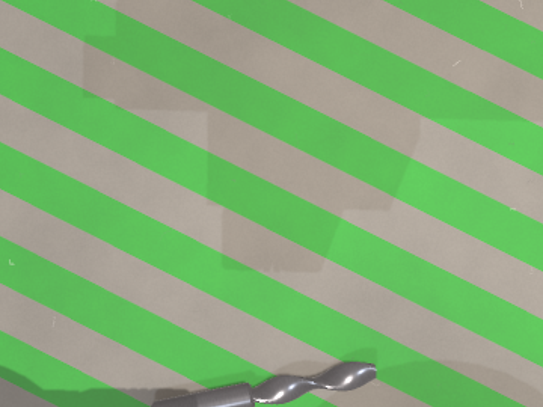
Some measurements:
Could you estimate how far the spot at pixel (15, 385) is from the camera?
=> 234 millimeters
How far does the spot at pixel (302, 36) lie from the point of view of this shot?
=> 238 millimeters
Roughly how far is the spot at pixel (302, 36) from the spot at pixel (15, 385) in the actual scene?
=> 155 millimeters
Camera distance of the spot at pixel (59, 234)?
=> 235 millimeters
